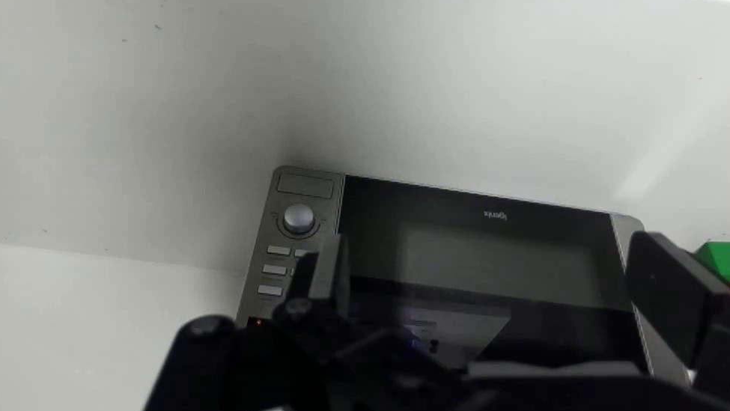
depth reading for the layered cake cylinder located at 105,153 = layered cake cylinder not visible
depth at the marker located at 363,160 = not in the image
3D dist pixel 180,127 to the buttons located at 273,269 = 19.4 cm
